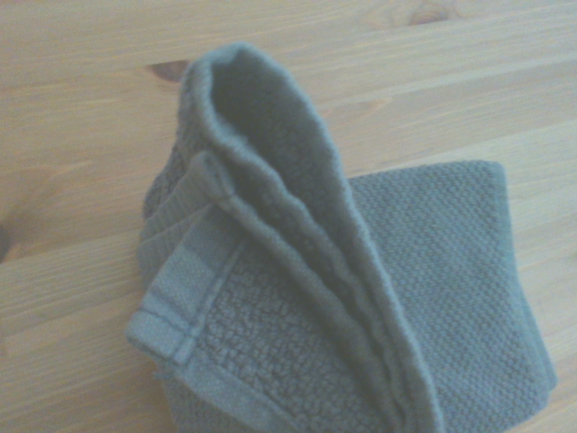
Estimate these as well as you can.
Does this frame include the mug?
No
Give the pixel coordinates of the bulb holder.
The camera can't see the bulb holder from here.
